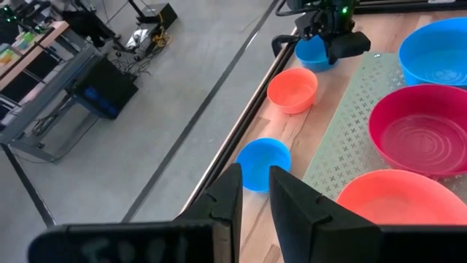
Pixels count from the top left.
Question: what's the forward distance to the red bowl at <417, 124> from the fingertips along the gripper's axis
Give it in inches.
Answer: 7.5

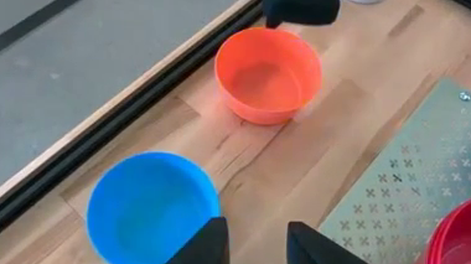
Question: what's the forward distance to the top orange bowl at <268, 70> from the fingertips along the gripper's axis
Give it in inches.
Answer: 16.1

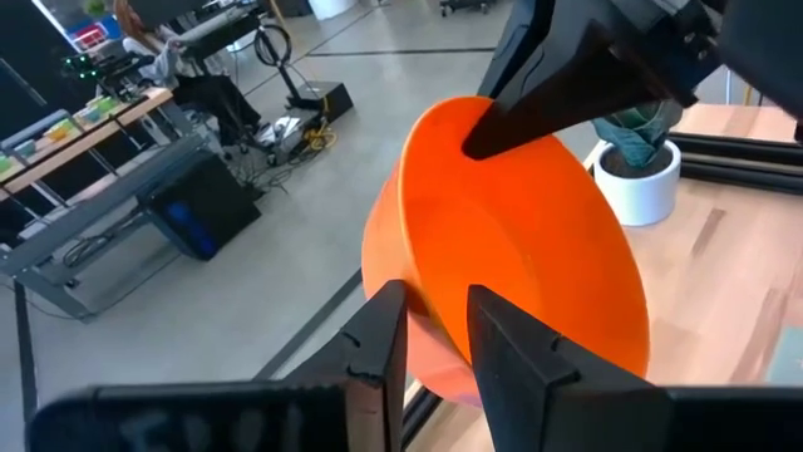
Question: what's the forward distance to the orange bowl at <499, 224> from the fingertips along the gripper's axis
Give it in inches.
Answer: 3.5

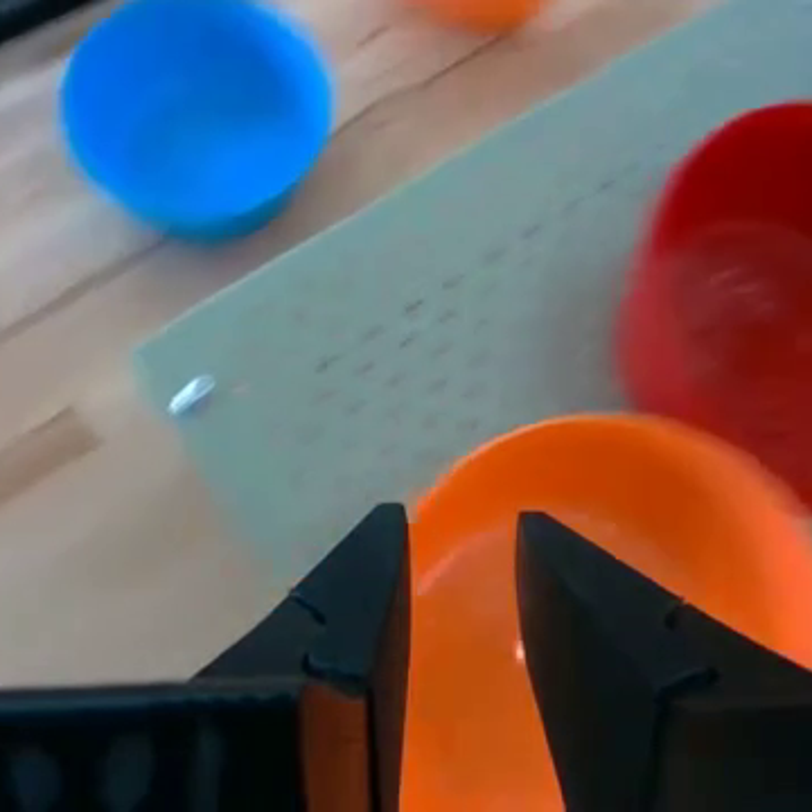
Question: what's the forward distance to the orange bowl at <652, 488> from the fingertips along the gripper's axis
Give it in inches.
Answer: 2.6

